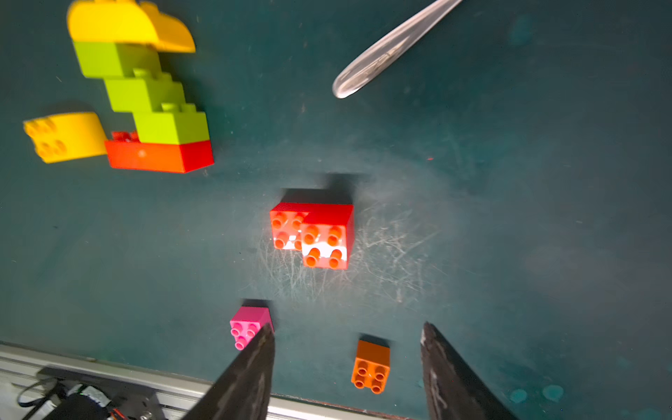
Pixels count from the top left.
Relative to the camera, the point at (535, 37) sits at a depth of 14 centimetres.
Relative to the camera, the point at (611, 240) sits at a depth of 16 centimetres.
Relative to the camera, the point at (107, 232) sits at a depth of 25 centimetres.
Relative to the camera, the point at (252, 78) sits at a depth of 17 centimetres.
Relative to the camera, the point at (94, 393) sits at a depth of 32 centimetres.
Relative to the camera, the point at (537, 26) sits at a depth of 13 centimetres.
